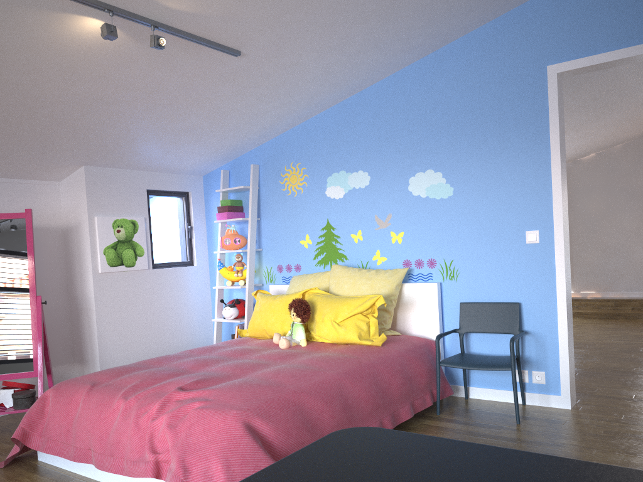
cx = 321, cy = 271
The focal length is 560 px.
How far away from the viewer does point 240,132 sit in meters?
4.42

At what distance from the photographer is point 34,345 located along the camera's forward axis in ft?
12.2

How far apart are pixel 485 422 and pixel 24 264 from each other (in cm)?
317

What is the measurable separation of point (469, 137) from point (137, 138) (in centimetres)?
235

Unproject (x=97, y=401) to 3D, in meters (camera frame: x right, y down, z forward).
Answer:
(-1.14, 0.66, 2.82)

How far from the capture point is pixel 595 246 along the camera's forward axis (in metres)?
9.26

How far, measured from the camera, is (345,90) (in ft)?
13.5

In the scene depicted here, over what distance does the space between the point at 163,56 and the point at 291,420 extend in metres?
2.07

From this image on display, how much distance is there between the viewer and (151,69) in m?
3.15

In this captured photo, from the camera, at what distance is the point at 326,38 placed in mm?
3298

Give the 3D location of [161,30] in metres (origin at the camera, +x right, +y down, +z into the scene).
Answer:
(-0.80, -1.21, 2.78)

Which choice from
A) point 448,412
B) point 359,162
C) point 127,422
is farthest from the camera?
point 359,162

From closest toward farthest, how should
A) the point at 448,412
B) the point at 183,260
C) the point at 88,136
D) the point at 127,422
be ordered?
1. the point at 127,422
2. the point at 448,412
3. the point at 88,136
4. the point at 183,260

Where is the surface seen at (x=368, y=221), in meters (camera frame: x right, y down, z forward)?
(0.36, -0.38, 4.24)

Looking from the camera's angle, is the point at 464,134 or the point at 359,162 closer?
the point at 464,134

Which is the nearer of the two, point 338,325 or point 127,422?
point 127,422

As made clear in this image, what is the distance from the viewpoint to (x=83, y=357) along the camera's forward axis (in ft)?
14.7

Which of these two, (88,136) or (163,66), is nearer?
(163,66)

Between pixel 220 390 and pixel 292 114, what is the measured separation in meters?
2.49

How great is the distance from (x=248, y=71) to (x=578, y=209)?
25.0ft

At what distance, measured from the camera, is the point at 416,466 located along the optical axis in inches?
33.7

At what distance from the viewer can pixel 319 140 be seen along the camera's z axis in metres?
4.45

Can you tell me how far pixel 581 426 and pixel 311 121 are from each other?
2.92 metres
